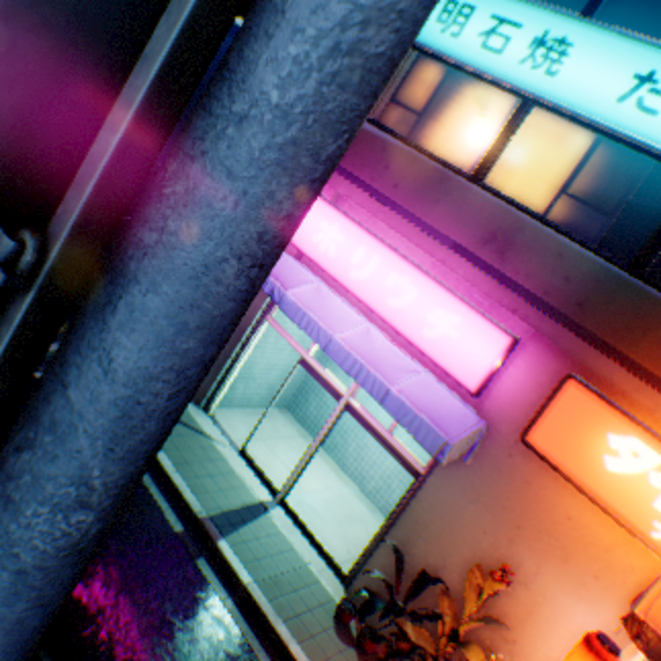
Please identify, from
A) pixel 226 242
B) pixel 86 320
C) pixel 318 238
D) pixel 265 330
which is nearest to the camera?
pixel 226 242

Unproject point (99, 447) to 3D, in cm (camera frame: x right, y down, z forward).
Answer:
(-31, 15, 88)

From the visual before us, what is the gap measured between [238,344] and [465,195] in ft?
18.0

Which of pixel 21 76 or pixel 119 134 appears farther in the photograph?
pixel 21 76

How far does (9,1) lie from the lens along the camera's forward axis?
3.14ft

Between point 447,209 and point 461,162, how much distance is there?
3.86 feet

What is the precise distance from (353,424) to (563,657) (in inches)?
252

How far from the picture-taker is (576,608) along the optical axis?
10.0 m

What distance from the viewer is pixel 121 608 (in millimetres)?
8970

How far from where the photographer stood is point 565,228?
1060cm

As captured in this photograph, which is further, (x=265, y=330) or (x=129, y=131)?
(x=265, y=330)

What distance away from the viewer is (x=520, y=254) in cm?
1031

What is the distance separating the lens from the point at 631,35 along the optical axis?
9.48 metres

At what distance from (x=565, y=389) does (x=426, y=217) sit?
132 inches

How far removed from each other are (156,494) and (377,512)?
17.8 ft

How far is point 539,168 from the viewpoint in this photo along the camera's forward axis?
1084 cm

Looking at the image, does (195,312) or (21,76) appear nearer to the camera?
(195,312)

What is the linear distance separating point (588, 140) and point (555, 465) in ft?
16.2

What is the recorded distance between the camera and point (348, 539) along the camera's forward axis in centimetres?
1335

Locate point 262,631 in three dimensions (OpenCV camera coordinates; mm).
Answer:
(-1040, 4177, 10257)

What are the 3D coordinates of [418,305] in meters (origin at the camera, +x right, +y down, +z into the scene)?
(1.42, -0.49, 11.23)

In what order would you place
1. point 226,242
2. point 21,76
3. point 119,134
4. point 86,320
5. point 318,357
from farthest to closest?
point 318,357
point 21,76
point 119,134
point 86,320
point 226,242

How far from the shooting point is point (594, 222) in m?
10.4
